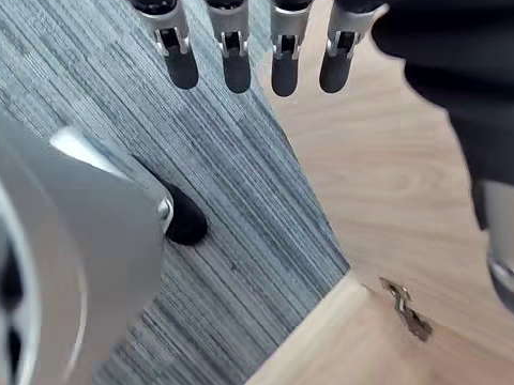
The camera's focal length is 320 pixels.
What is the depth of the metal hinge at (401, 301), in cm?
46.0
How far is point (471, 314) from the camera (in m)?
0.349
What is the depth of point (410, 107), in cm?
28.4
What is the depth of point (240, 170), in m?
0.586
